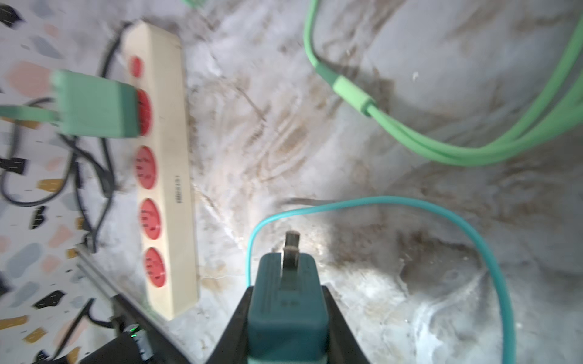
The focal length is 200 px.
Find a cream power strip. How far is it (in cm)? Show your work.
Location: (152, 47)
Edges: (135, 172), (188, 167)
Size in pixels = √((188 - 135)² + (172 - 167)²) = 53 px
True size ≈ 4.7 cm
Depth = focal length · true size / size in pixels = 200 · 4.7 / 53 = 17.7 cm
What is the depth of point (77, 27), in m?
0.306
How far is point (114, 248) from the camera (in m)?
0.328
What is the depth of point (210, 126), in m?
0.175
